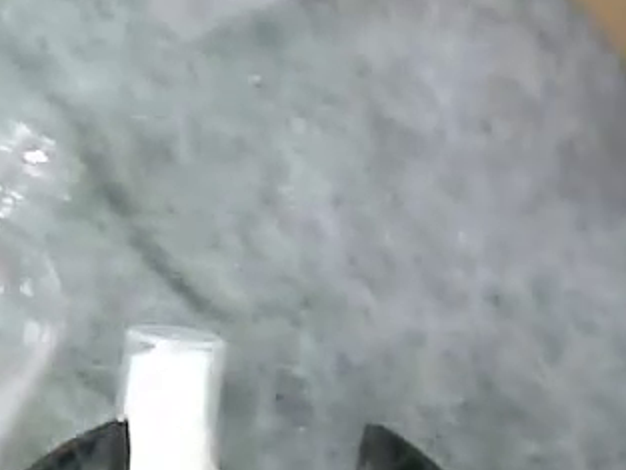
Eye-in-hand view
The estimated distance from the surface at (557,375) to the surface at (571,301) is 15 millimetres.
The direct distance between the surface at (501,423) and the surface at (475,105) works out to 63 millimetres.
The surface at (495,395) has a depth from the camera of 182 millimetres.
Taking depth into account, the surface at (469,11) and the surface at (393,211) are 41 millimetres apart.
